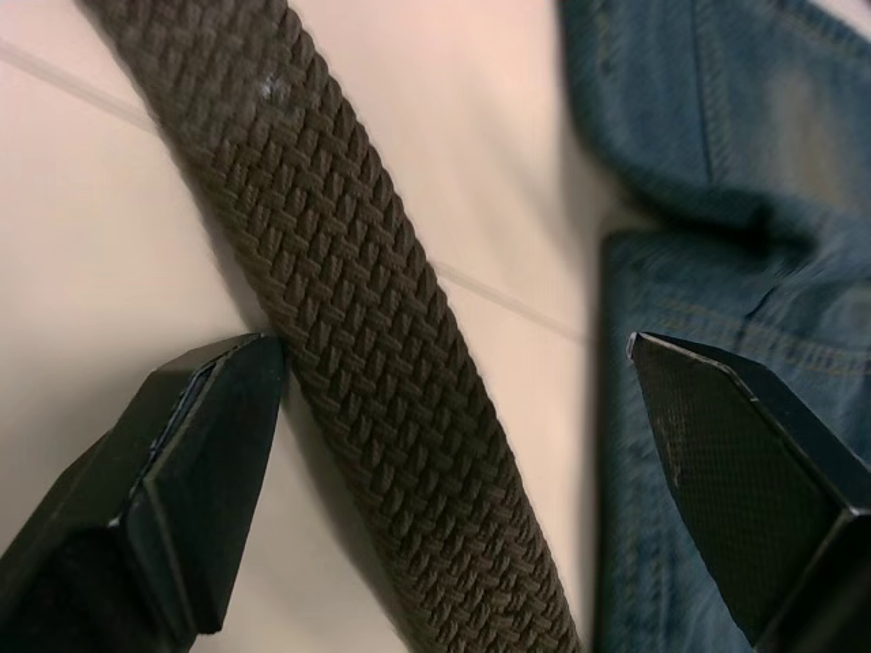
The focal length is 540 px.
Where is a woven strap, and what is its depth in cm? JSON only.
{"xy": [264, 132], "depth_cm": 9.2}
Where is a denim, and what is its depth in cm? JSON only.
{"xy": [727, 109], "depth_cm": 16.1}
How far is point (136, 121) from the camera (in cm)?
9.0
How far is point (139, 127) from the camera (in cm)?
9.0
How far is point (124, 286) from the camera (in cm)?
8.8
